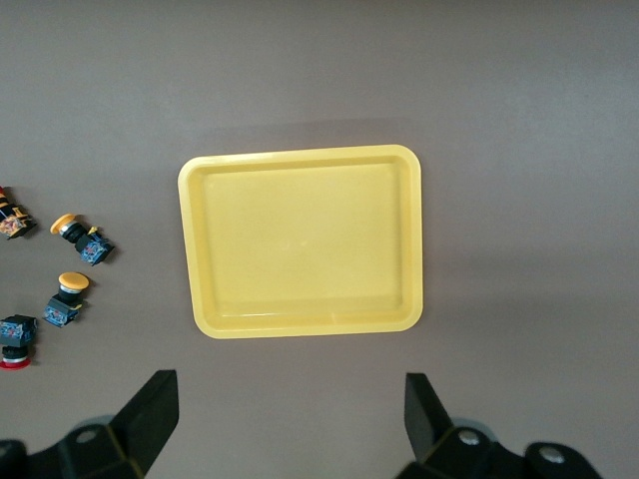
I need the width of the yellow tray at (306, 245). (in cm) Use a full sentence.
The physical width of the yellow tray at (306, 245) comes out to 33.7 centimeters.
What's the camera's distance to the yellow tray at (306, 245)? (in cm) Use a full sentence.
The distance between the lens and the yellow tray at (306, 245) is 57.2 centimeters.
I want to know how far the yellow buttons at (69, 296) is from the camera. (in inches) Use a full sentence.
Looking through the camera, the yellow buttons at (69, 296) is about 22.5 inches away.
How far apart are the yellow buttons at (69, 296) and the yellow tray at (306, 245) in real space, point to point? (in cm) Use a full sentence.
As the crow flies, the yellow buttons at (69, 296) to the yellow tray at (306, 245) is 36.1 centimeters.
